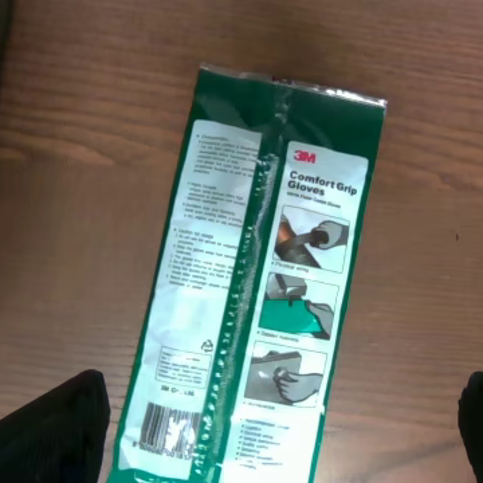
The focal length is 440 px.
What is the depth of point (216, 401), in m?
0.301
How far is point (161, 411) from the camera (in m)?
0.298
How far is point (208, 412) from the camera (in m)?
0.300
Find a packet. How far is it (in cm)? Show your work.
Location: (222, 423)
Edge pixels: (155, 272), (346, 309)
Apparent size = sqrt((346 - 155)**2 + (309 - 272)**2) = 195 px
Physical size ~ 14.0 cm
Depth = focal length * physical size / apparent size = 440 * 14.0 / 195 = 31.6 cm
